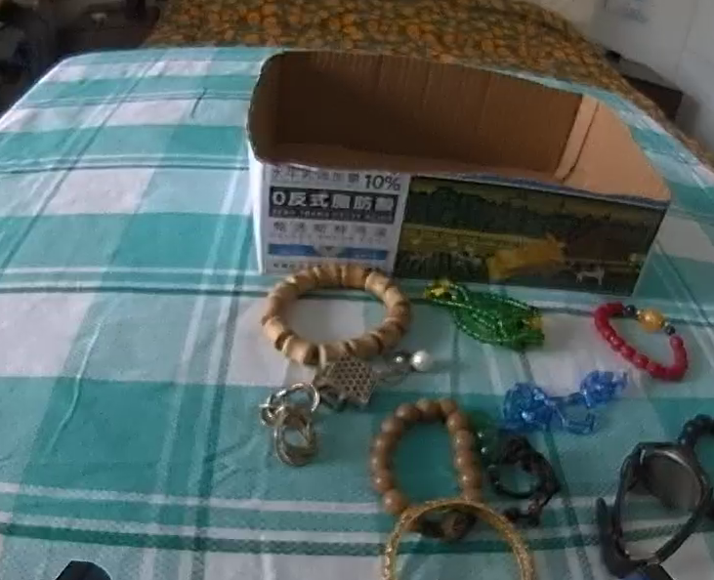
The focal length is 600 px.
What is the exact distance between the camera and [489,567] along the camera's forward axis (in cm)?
23.9

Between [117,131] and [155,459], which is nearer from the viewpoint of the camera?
[155,459]

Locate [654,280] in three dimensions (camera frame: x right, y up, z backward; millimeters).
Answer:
(242, 15, -453)

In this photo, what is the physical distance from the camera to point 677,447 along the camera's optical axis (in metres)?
0.262

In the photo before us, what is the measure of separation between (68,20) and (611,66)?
2.263m

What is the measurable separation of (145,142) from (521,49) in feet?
6.430

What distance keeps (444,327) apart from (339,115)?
0.249 m

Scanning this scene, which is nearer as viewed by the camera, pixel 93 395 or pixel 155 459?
pixel 155 459

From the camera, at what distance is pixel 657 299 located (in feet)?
1.418

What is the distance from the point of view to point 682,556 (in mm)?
250

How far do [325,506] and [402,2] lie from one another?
2.241 meters

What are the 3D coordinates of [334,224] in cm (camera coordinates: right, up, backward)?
(-1.4, 4.1, -37.0)

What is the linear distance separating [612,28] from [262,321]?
291.4 cm

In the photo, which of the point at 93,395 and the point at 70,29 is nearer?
the point at 93,395

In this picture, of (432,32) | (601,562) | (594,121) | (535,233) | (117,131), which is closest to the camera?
(601,562)

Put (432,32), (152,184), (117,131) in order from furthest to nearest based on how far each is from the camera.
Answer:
1. (432,32)
2. (117,131)
3. (152,184)

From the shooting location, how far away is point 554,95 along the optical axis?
1.706 feet

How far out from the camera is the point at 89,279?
0.368 m

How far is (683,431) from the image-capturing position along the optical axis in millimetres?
313

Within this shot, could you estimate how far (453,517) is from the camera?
0.246 meters

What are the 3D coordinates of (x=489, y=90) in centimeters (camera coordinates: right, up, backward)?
(11.7, 18.4, -51.8)

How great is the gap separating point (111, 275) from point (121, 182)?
0.441ft

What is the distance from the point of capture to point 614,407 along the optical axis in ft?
1.081
